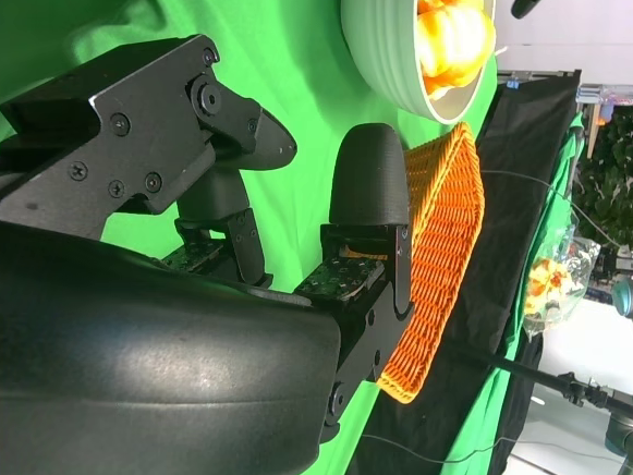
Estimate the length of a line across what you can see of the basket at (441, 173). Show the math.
Actual span ≈ 30.2 cm
Edges: (419, 389), (450, 131)
Span in the image = √((450 - 419)² + (389 - 131)²) = 260 px
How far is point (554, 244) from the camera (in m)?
1.03
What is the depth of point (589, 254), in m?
1.01
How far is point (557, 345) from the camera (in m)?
1.82
